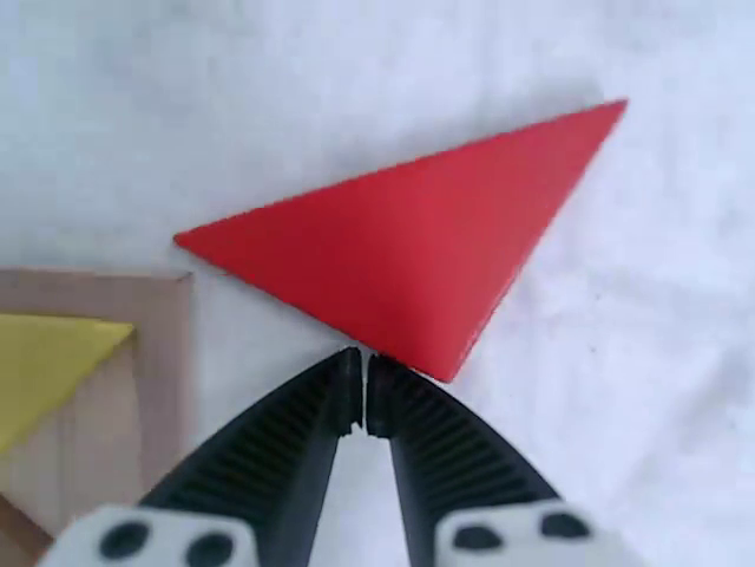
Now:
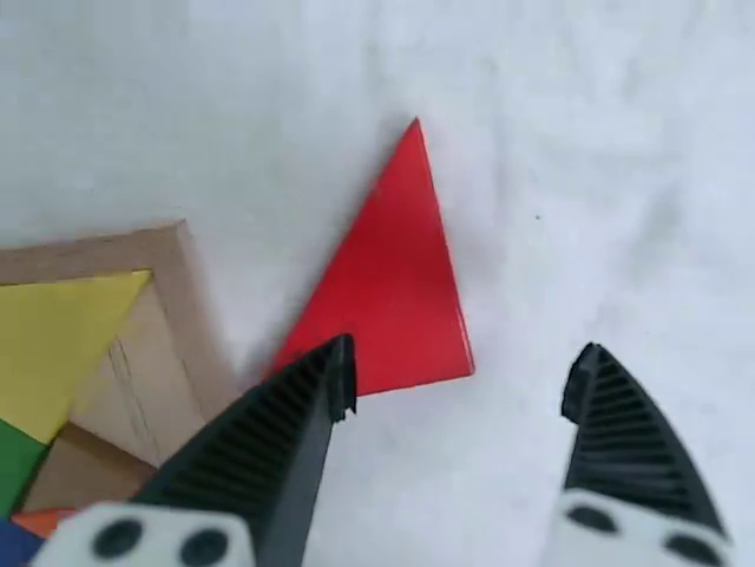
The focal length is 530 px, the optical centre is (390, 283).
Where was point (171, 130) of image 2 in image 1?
[204, 175]
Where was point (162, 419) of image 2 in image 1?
[98, 501]
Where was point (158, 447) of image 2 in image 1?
hidden
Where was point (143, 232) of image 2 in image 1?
[138, 279]
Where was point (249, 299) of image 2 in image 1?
[241, 379]
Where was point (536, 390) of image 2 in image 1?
hidden
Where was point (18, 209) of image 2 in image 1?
out of view
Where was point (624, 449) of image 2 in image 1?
on the gripper
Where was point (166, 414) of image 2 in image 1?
[105, 496]
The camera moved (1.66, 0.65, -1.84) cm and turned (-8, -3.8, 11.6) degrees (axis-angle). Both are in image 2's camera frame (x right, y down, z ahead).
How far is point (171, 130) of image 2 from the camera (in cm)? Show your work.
In image 1: (204, 175)
Lens distortion: small
Corrected for the turn = (204, 175) rotated by (8, 3.8, -11.6) degrees = (211, 136)
Shift in x = 211 - 171 = 40 px
Pixels from centre = 211 - 390 = -179 px
Depth = (focal length · move right - pixels from centre · move ahead) / shift = (530 · 1.66 - (-179) · (-1.84)) / 40 = (879.8 - 329.36) / 40 = 550.44 / 40 = 13.8 cm
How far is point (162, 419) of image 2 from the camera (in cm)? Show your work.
In image 1: (98, 501)
Lens distortion: small
Corrected for the turn = (98, 501) rotated by (8, 3.8, -11.6) degrees = (193, 460)
Shift in y = 460 - 419 = 41 px
Pixels from centre = 460 - 283 = 177 px
Depth = (focal length · move down - pixels from centre · move ahead) / shift = (530 · 0.65 - 177 · (-1.84)) / 41 = (344.5 - (-325.68)) / 41 = 670.18 / 41 = 16.3 cm
